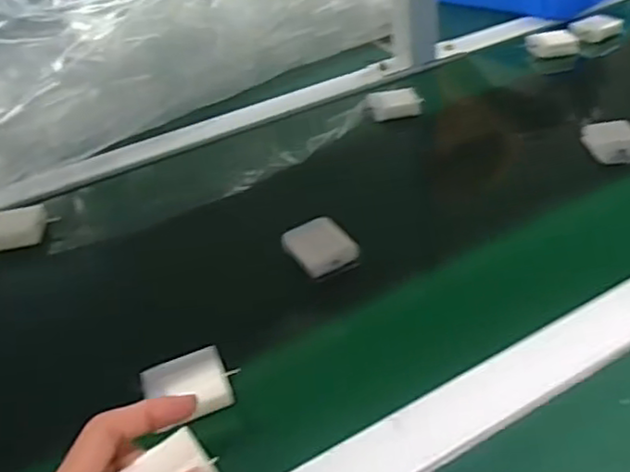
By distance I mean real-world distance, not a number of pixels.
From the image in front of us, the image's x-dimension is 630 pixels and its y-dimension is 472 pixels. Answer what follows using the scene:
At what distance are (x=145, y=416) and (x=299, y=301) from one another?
46.5cm

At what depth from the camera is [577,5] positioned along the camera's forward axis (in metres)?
0.825

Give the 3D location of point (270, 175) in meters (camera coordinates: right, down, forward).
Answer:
(-0.055, -0.077, 0.822)

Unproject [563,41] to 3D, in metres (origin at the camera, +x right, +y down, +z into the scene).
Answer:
(0.299, -0.235, 0.768)

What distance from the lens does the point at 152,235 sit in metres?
0.701

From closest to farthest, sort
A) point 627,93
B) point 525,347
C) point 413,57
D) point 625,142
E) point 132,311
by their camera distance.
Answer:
point 525,347 → point 625,142 → point 132,311 → point 413,57 → point 627,93

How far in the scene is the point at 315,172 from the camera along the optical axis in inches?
33.14

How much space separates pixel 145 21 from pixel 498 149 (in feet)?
2.704

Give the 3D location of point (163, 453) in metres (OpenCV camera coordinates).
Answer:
(-0.070, 0.101, 0.318)

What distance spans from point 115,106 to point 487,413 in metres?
0.480

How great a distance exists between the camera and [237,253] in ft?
2.500

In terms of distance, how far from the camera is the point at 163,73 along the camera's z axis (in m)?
0.703

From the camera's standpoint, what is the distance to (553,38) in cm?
77.1

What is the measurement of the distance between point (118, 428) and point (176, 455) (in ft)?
0.107

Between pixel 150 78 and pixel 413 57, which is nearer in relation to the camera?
pixel 150 78

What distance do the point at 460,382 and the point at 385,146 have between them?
0.501m

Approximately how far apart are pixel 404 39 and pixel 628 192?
30.9 centimetres

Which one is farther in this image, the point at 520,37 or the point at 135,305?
the point at 520,37

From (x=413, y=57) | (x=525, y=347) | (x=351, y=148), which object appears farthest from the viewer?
(x=351, y=148)

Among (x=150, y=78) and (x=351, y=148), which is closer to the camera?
(x=150, y=78)

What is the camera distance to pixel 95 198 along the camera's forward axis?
0.735 m

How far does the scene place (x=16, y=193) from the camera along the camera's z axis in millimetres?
649

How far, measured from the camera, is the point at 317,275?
498 millimetres
